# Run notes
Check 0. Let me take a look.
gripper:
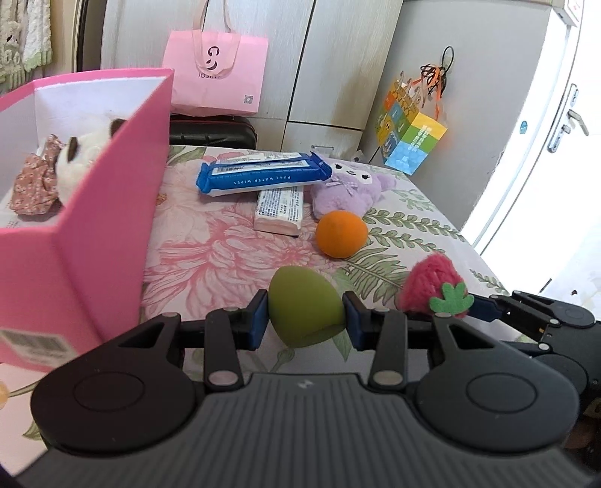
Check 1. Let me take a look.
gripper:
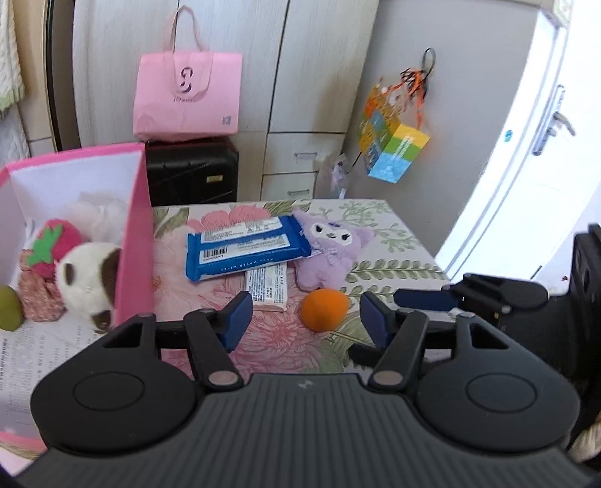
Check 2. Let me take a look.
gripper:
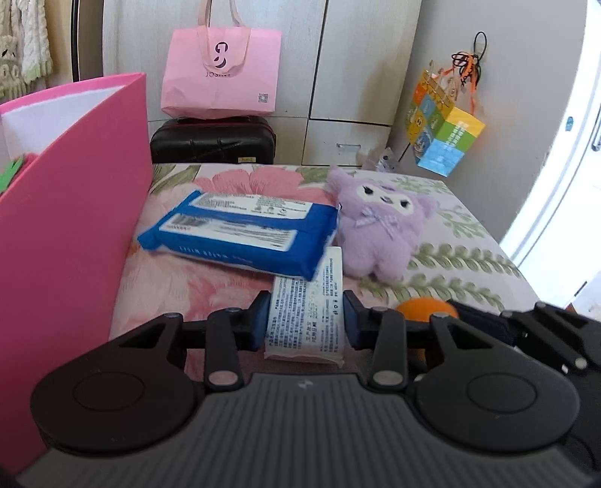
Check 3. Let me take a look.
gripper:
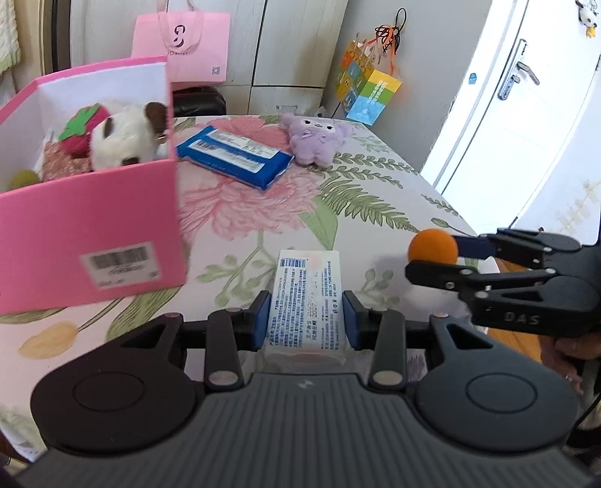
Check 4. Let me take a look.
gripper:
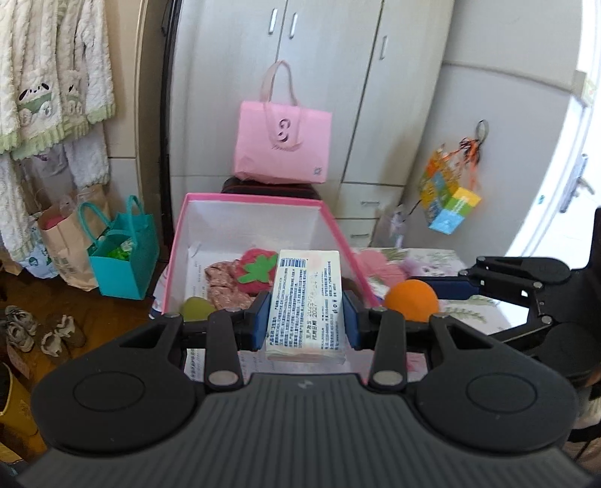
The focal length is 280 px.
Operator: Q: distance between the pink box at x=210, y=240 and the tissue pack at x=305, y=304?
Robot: 0.309 metres
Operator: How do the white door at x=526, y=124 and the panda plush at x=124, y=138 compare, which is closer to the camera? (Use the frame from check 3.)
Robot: The panda plush
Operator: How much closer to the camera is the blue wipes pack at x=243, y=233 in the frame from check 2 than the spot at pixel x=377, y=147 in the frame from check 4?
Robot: 0.963 metres
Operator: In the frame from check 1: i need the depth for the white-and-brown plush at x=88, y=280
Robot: 0.162 metres
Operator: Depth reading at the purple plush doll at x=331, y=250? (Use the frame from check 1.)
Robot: 0.302 metres
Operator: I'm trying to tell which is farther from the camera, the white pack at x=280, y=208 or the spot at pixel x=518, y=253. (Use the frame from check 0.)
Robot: The spot at pixel x=518, y=253
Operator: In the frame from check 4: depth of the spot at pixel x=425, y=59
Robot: 0.928 metres
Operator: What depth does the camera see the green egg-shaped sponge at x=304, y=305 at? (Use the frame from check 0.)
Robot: 0.129 metres
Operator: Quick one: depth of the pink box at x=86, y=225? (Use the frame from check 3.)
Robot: 0.118 metres
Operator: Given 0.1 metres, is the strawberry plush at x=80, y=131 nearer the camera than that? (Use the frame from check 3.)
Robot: No
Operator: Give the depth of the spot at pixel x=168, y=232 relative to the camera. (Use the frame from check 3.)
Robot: 0.152 metres
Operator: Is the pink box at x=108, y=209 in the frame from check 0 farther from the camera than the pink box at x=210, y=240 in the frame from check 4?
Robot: No
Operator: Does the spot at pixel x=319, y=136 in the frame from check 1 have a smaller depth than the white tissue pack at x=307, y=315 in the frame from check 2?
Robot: No
